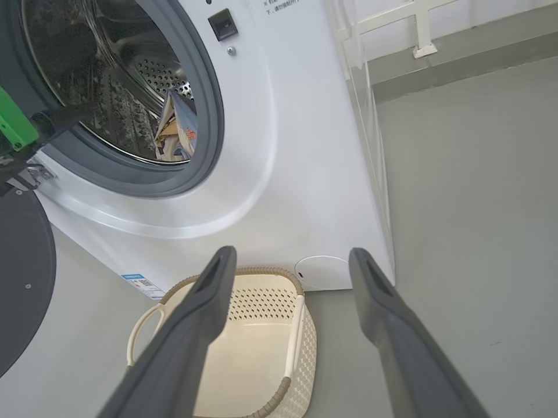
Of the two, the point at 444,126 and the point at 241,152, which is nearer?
the point at 241,152

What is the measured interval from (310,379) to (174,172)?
0.334 m

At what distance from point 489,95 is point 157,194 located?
0.829 meters

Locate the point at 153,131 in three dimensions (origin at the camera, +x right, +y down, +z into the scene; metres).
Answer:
(-0.246, -0.152, 0.555)

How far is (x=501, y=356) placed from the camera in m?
0.334

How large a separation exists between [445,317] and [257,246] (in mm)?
285

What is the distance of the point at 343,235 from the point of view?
1.236ft

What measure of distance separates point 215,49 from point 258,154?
0.113 meters

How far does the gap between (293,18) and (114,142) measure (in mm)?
380

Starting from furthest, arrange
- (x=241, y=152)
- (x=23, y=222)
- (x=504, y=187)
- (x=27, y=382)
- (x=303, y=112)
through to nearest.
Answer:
(x=27, y=382) > (x=504, y=187) > (x=23, y=222) > (x=241, y=152) > (x=303, y=112)

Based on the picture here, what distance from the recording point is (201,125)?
316mm

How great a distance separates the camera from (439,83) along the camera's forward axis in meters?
0.750

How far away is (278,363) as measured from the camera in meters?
0.451

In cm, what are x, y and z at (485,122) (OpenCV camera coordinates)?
(48.3, -20.4, 64.9)

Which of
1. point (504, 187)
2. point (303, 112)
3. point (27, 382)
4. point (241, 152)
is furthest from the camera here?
point (27, 382)

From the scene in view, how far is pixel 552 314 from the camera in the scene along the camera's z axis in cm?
34.1

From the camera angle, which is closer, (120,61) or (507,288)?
(507,288)

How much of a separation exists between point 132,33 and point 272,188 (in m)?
0.467

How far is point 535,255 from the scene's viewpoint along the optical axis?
399 millimetres

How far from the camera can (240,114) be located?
0.985 ft

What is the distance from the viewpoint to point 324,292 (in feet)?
1.626

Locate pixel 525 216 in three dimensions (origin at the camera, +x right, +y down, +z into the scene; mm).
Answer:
(400, 12, 447)

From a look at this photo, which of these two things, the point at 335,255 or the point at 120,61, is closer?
the point at 335,255
